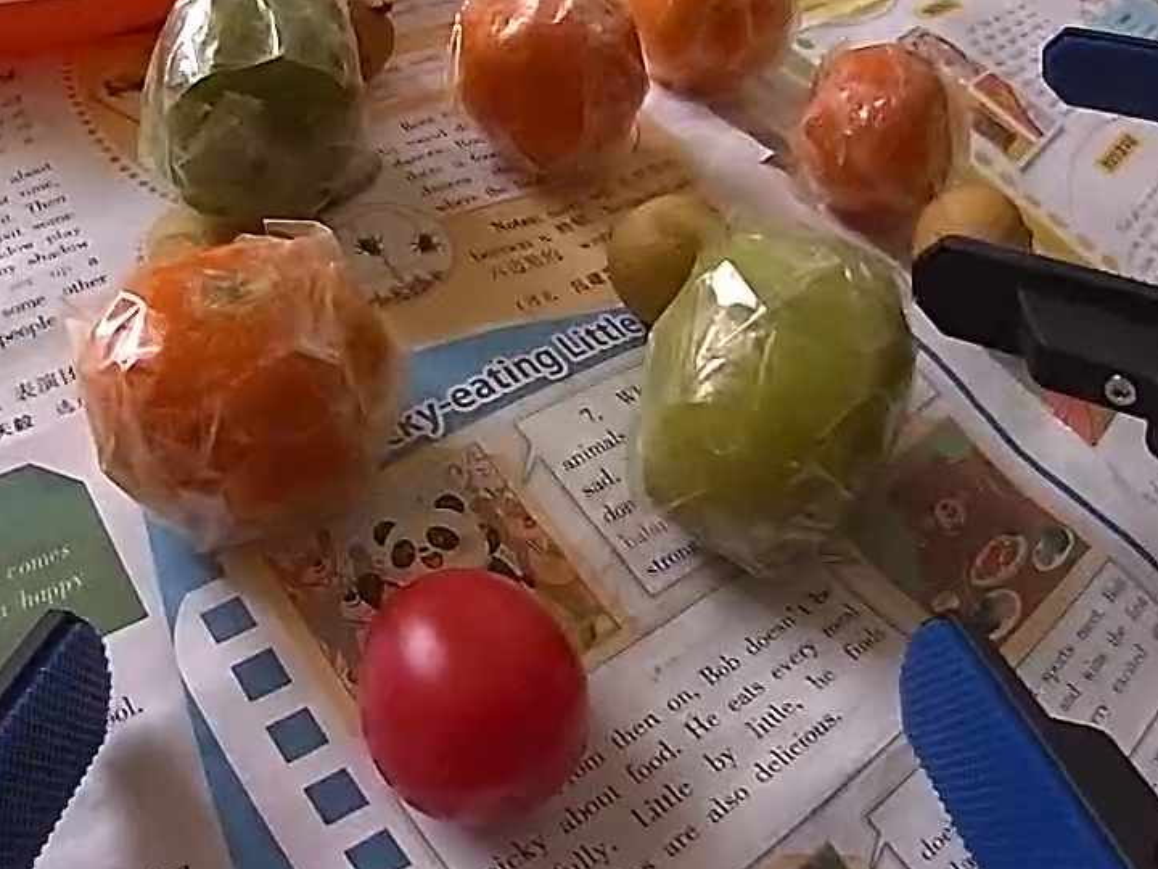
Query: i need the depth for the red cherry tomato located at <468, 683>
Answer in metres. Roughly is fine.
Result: 0.10 m
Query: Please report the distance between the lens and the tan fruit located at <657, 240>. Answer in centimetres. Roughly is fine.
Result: 16 cm
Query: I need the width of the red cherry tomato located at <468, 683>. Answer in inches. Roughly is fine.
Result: 1 in
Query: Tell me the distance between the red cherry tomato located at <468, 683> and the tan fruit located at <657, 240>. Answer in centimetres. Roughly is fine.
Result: 9 cm
